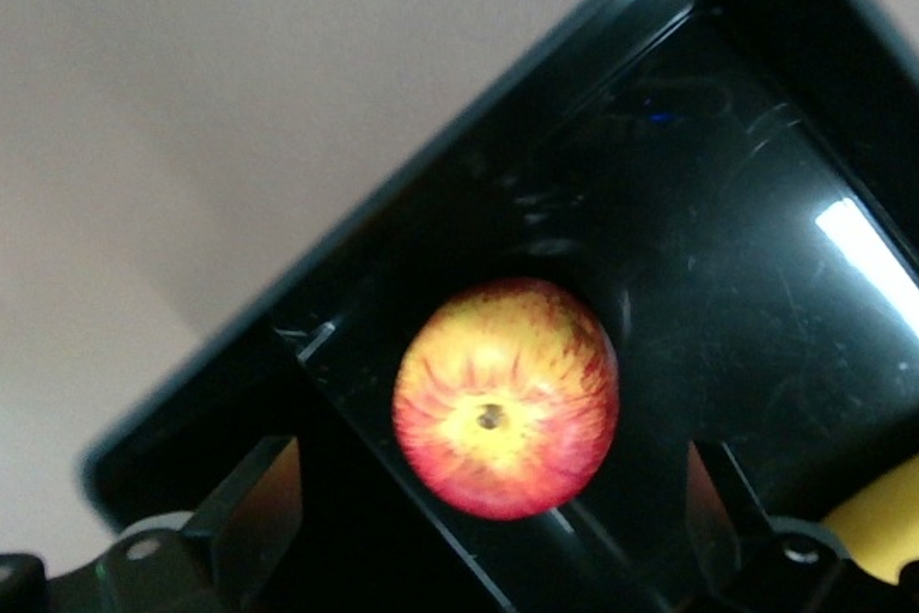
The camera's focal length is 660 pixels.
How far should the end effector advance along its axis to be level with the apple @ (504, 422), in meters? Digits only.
0.033
